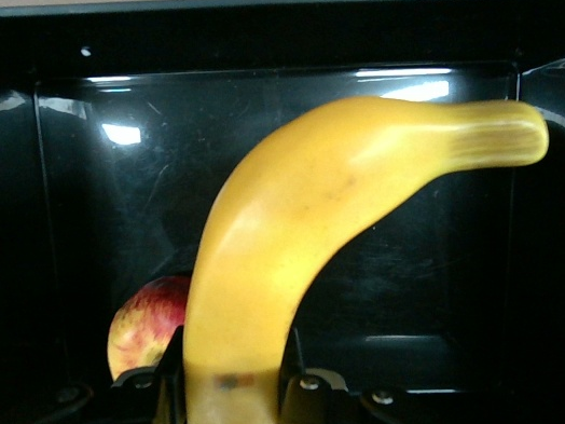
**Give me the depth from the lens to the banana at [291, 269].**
It's roughly 116 mm from the lens.

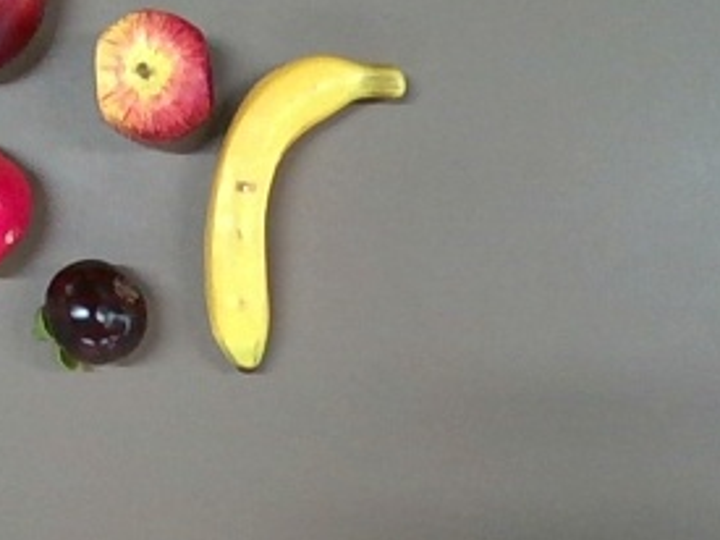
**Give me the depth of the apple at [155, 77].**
It's roughly 551 mm from the lens.

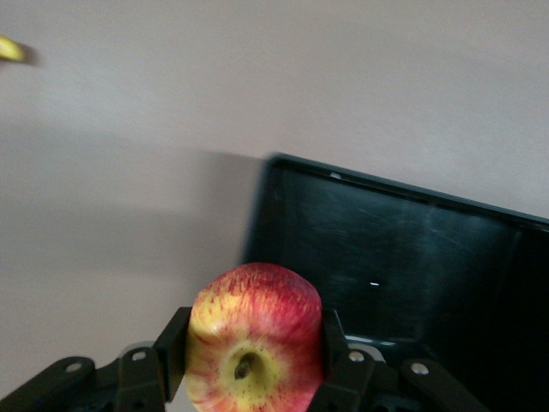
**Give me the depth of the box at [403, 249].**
It's roughly 368 mm from the lens.

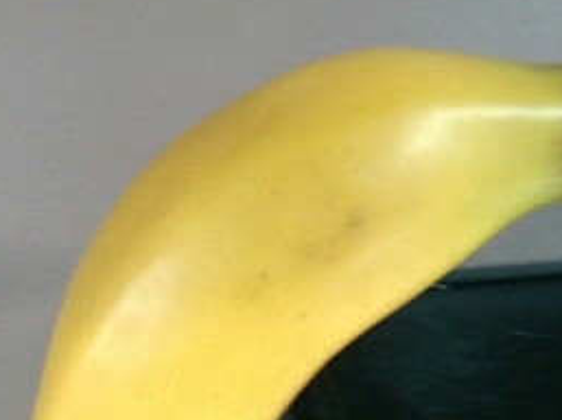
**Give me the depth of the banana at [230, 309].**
It's roughly 110 mm from the lens.

